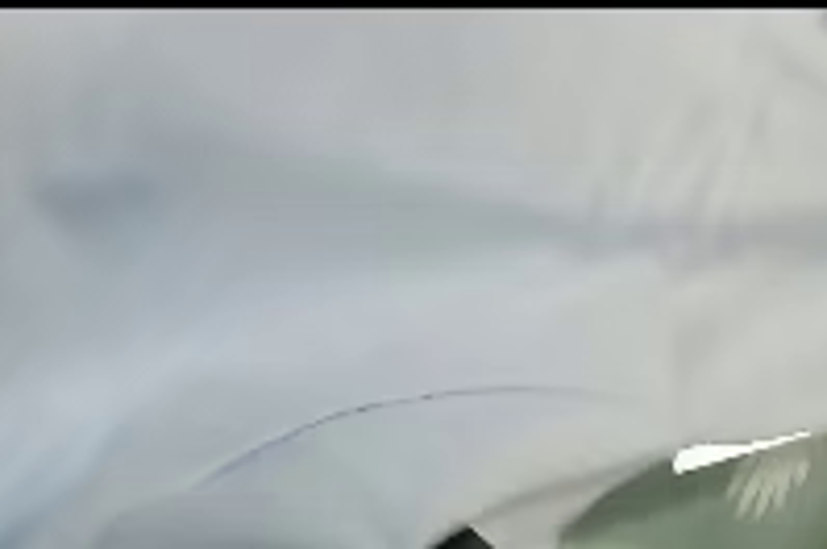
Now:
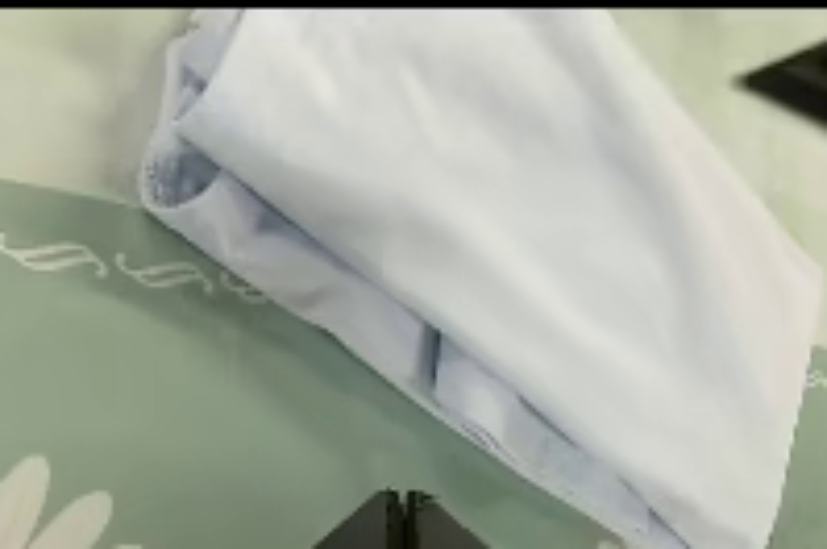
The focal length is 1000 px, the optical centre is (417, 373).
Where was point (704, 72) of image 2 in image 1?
out of view
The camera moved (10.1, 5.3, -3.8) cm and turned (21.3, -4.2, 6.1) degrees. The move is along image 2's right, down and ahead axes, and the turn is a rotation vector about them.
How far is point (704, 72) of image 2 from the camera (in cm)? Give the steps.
In image 1: out of view, so can't triangulate
Depth ≈ 49.1 cm
